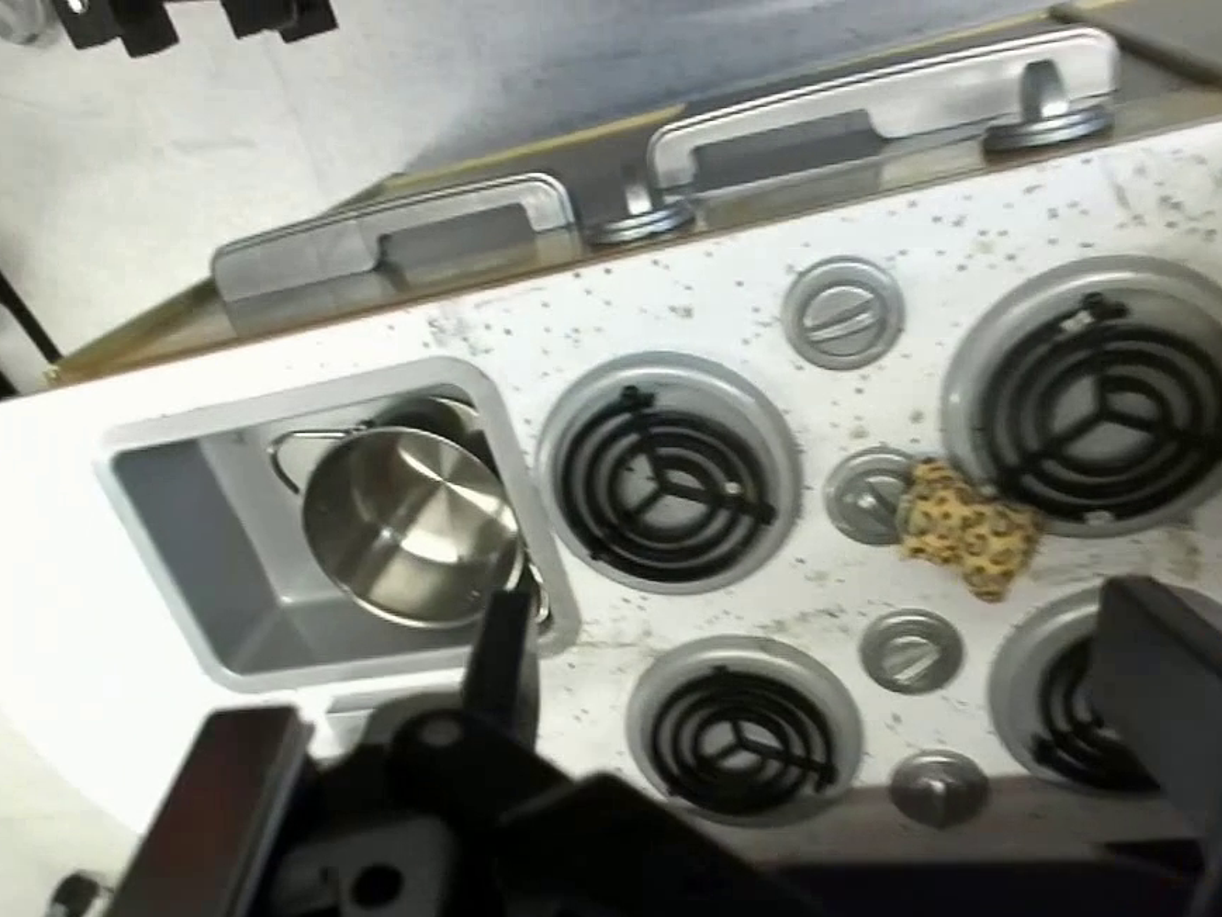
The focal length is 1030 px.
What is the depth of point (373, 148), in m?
0.961
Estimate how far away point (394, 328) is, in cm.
50.5
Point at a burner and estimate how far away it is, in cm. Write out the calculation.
Location: (738, 733)
Opposite edges: (658, 773), (818, 709)
Span in the image = sqrt((818 - 658)^2 + (773 - 709)^2) = 172 px
True span ≈ 10.6 cm
Depth = focal length * true span / span in the image = 1030 * 10.6 / 172 = 63.5 cm
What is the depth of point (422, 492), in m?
0.584
